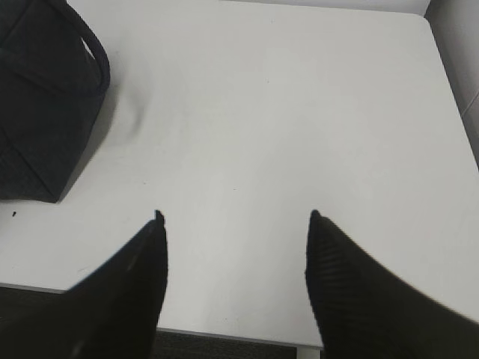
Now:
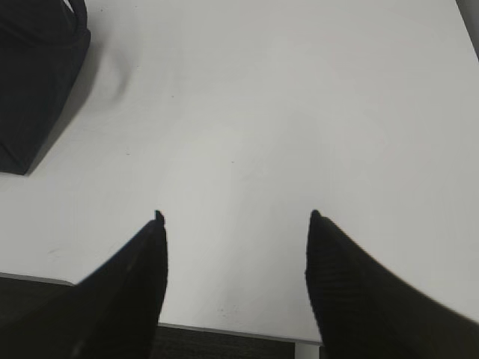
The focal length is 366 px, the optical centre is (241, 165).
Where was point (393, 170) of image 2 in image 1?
[374, 194]
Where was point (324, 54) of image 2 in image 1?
[314, 90]
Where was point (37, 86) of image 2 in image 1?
[68, 128]
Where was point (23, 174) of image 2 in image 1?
[55, 203]
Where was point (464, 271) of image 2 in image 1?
[435, 283]
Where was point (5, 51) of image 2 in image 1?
[44, 103]
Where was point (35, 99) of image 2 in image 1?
[66, 139]
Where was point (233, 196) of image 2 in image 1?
[235, 219]
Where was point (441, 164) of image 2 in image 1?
[417, 188]
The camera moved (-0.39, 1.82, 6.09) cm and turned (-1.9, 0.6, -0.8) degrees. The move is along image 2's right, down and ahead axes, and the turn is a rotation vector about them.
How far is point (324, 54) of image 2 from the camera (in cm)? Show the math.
In image 1: (314, 90)
Lens distortion: small
Corrected for the turn = (314, 90) rotated by (1.9, -0.6, 0.8) degrees = (312, 78)
Parallax in y = 78 - 54 = 24 px
Pixels from centre = 78 - 165 = -87 px
Depth = (focal length · move down - pixels from centre · move ahead) / parallax = (366 · 1.82 - (-87) · 6.09) / 24 = (666.12 - (-529.83)) / 24 = 1195.95 / 24 = 49.8 cm
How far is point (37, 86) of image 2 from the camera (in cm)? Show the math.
In image 1: (68, 128)
Lens distortion: small
Corrected for the turn = (68, 128) rotated by (1.9, -0.6, 0.8) degrees = (63, 113)
Parallax in y = 113 - 86 = 27 px
Pixels from centre = 113 - 165 = -52 px
Depth = (focal length · move down - pixels from centre · move ahead) / parallax = (366 · 1.82 - (-52) · 6.09) / 27 = (666.12 - (-316.68)) / 27 = 982.8 / 27 = 36.4 cm
